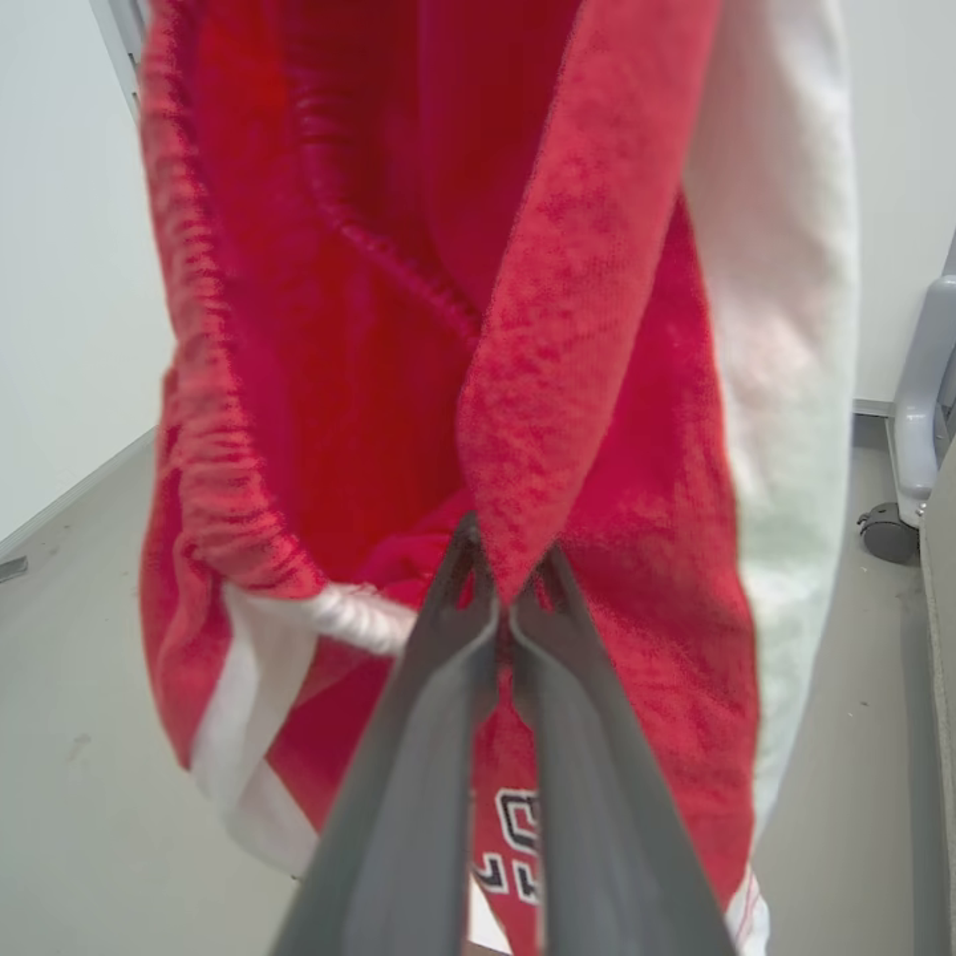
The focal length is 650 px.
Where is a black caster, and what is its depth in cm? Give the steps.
Location: (884, 533)
Edge pixels: (869, 512), (910, 562)
Size in the image = √((910 - 869)² + (562 - 512)²) = 65 px
Real size ≈ 6.5 cm
Distance = focal length · real size / size in the image = 650 · 6.5 / 65 = 65.0 cm
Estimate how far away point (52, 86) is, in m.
0.698
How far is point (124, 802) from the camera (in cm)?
56.8
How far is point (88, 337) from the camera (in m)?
0.797
